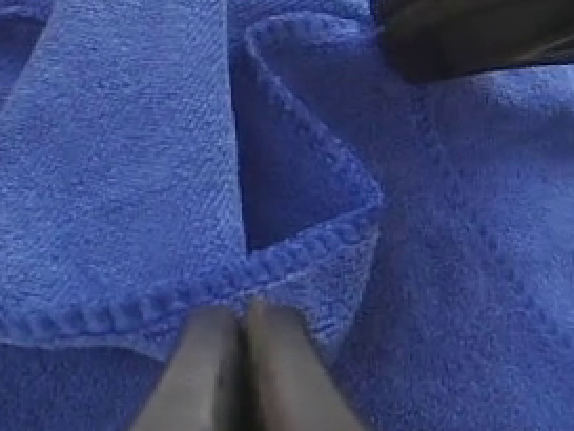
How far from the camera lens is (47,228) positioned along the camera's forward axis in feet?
0.63

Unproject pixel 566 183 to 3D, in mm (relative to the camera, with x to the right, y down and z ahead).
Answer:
(80, -9, 302)

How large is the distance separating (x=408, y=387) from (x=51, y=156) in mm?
105

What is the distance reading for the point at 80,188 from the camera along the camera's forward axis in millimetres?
196

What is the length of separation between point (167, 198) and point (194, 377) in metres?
0.10

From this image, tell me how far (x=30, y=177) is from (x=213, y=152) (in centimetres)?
3.5

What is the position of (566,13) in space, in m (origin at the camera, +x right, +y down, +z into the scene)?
(0.054, -0.039, 0.202)

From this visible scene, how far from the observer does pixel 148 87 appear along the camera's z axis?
7.97 inches

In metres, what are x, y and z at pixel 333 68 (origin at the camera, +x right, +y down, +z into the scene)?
(0.011, -0.035, 0.244)

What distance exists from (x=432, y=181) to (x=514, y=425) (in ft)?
0.20

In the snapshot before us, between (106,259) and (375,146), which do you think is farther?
(375,146)

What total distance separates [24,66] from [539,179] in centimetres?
15.2

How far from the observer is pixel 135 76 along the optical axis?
0.20 meters

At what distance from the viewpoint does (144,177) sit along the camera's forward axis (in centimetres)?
19.6

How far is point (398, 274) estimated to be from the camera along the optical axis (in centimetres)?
26.0

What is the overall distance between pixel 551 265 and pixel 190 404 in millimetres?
211

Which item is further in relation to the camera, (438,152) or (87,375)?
(438,152)

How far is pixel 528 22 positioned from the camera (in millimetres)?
208

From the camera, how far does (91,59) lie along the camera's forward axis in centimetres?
20.4

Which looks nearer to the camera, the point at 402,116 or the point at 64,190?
the point at 64,190

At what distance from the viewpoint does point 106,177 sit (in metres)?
0.20
